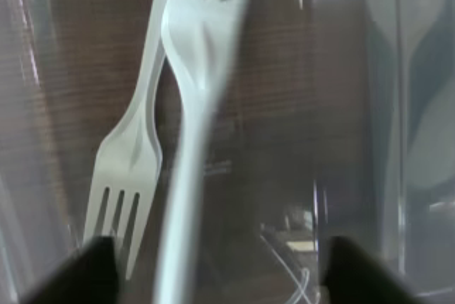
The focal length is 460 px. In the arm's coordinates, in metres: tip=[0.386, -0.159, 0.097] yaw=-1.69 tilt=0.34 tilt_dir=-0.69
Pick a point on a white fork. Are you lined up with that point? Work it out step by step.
White fork: at (205, 10)
Where the gripper would land: (176, 132)
Offset right in the picture: about 0.012 m
Offset up in the picture: about 0.052 m
Picture right, in the arm's axes = (cos(yaw), sin(yaw)) = (cos(-1.69), sin(-1.69)) = (-0.119, -0.993)
Picture up, in the arm's axes = (-sin(yaw), cos(yaw)) = (0.993, -0.119)
Move = offset right * picture right + offset up * picture up = 0.012 * (-0.119, -0.993) + 0.052 * (0.993, -0.119) = (0.050, -0.018) m
Goal = tip + move = (0.386, -0.159) + (0.050, -0.018) = (0.436, -0.177) m
Distance to move = sqrt(0.050^2 + (-0.018)^2) = 0.053 m
Lined up (within 0.02 m)? 0.053 >= 0.02, so no
